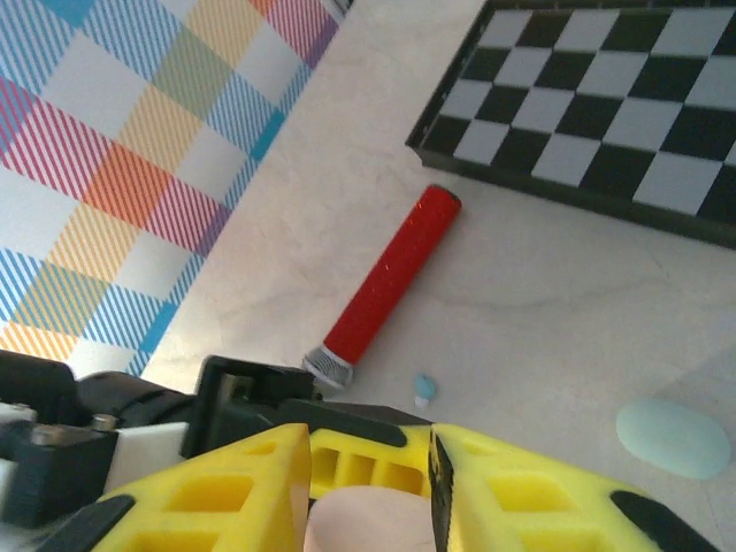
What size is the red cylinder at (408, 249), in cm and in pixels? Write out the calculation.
Actual size: about 18.3 cm
Endpoints: (337, 356), (448, 192)
Size in pixels = sqrt((448 - 337)^2 + (356 - 192)^2) = 198 px
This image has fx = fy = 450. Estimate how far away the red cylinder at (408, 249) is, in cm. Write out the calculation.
Distance = focal length * actual size / size in pixels = 450 * 18.3 / 198 = 41.6 cm
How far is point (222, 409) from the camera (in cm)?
14.3
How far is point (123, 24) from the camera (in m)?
0.53
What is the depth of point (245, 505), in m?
0.06
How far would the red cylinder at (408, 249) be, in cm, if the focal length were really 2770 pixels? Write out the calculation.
Distance = focal length * actual size / size in pixels = 2770 * 18.3 / 198 = 256.0 cm
